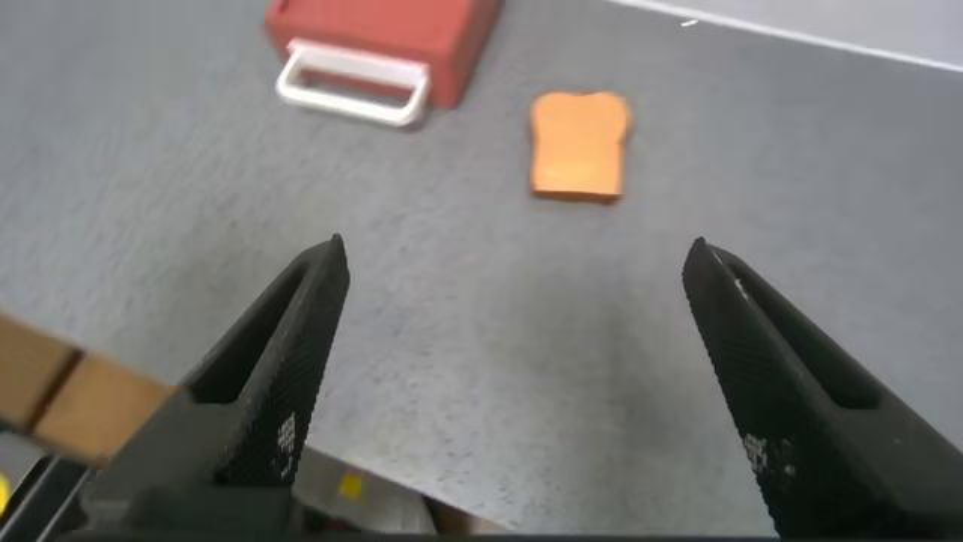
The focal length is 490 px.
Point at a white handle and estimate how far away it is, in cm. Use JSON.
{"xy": [366, 66], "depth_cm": 48.1}
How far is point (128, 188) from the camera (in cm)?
50.6
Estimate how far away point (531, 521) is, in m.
0.367
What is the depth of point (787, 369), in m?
0.083
